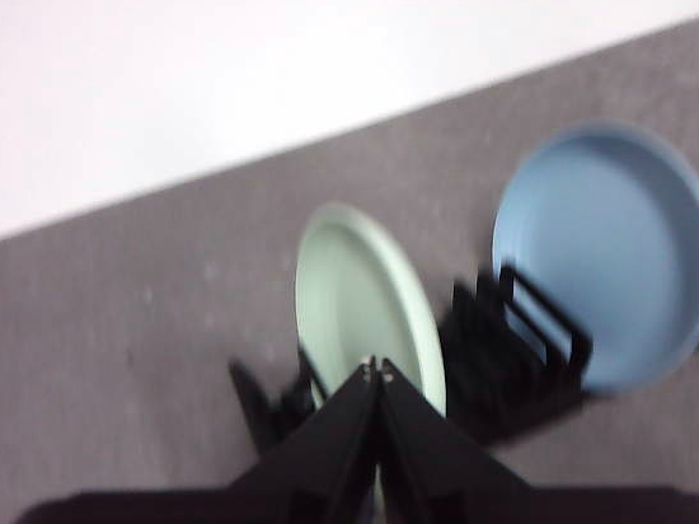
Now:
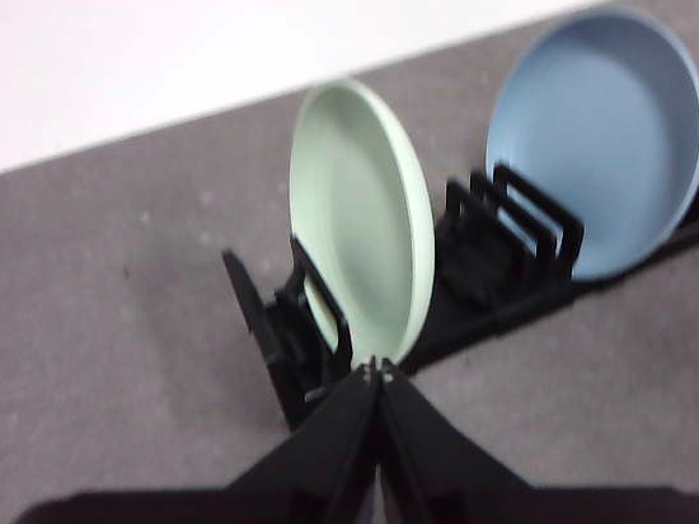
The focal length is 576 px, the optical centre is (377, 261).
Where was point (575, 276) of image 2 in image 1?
[584, 387]
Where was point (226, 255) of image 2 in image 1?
[233, 366]
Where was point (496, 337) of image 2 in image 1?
[504, 446]
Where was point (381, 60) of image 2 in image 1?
[384, 113]
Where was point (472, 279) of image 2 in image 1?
[479, 381]
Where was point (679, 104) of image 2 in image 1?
[689, 222]
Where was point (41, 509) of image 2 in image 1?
on the gripper
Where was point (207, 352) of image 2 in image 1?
[212, 456]
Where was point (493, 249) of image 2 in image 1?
[500, 348]
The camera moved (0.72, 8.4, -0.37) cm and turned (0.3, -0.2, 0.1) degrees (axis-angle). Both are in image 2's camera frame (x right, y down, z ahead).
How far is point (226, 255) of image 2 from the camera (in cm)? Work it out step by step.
In image 1: (233, 366)
Lens distortion: small
With the camera's turn undone = (233, 366) rotated by (-0.3, 0.2, -0.1) degrees = (235, 369)
Shift in y = 369 - 255 = 114 px
Pixels from centre = 369 - 261 = 108 px
Depth = (focal length * move down - pixels from centre * move ahead) / shift = (576 * 8.4 - 108 * (-0.37)) / 114 = (4838.4 - (-39.96)) / 114 = 4878.36 / 114 = 42.8 cm
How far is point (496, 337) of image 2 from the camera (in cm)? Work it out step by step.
In image 1: (504, 446)
Lens distortion: small
With the camera's turn undone = (504, 446) rotated by (-0.3, 0.2, -0.1) degrees = (507, 449)
Shift in y = 449 - 337 = 112 px
Pixels from centre = 449 - 261 = 188 px
Depth = (focal length * move down - pixels from centre * move ahead) / shift = (576 * 8.4 - 188 * (-0.37)) / 112 = (4838.4 - (-69.56)) / 112 = 4907.96 / 112 = 43.8 cm
